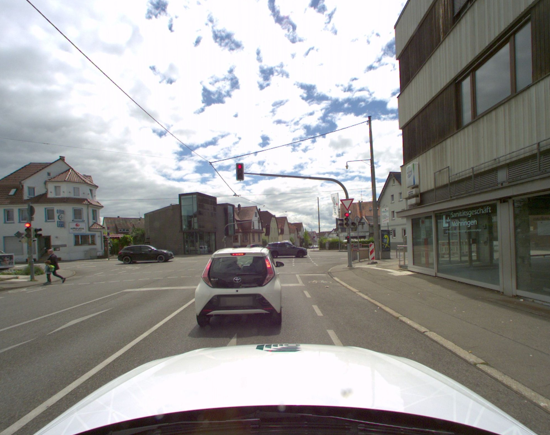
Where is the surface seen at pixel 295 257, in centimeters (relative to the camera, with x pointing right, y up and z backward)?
(209, -406, -2709)

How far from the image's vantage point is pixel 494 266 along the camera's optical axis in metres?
6.86

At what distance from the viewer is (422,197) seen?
34.1 feet

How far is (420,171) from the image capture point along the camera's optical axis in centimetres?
1031

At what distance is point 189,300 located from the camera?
7230mm

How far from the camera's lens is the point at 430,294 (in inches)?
274

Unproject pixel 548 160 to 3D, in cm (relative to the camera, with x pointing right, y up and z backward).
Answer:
(546, 109, -552)

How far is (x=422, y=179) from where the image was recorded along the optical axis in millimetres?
10172

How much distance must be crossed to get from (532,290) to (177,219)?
4413 centimetres

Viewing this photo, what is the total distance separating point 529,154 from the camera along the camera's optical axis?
581cm

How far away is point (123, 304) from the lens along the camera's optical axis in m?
7.24

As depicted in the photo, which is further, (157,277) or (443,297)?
(157,277)

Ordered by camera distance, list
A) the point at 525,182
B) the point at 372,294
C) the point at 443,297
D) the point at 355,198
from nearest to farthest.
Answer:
1. the point at 525,182
2. the point at 443,297
3. the point at 372,294
4. the point at 355,198

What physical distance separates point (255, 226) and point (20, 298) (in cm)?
5613

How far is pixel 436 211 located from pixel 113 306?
34.7 ft

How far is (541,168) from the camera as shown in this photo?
5.61m

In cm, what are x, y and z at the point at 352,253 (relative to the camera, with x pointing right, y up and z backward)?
(565, -263, -1943)

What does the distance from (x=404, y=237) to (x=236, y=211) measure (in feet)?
185

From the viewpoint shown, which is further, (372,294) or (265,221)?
(265,221)

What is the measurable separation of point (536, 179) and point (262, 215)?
7460 cm

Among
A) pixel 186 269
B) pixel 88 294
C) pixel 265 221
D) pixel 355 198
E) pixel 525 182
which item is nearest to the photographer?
pixel 525 182

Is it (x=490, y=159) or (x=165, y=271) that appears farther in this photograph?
(x=165, y=271)

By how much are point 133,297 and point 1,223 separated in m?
39.5
